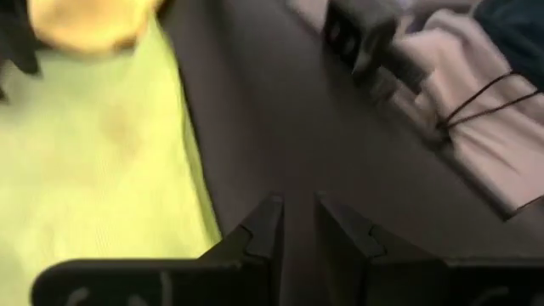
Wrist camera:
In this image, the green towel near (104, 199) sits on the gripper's left.
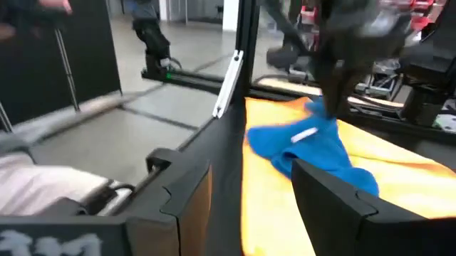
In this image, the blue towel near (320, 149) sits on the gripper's right.
